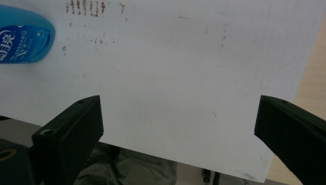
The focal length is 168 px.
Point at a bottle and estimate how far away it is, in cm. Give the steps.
Pixel: (23, 39)
Edges: (27, 10), (27, 62)
Apparent size = 62 − 10 = 52 px
True size ≈ 8.0 cm
Depth = focal length × true size / apparent size = 168 × 8.0 / 52 = 25.8 cm
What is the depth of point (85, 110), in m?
0.076
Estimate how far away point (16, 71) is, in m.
0.325
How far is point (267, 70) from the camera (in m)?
0.239
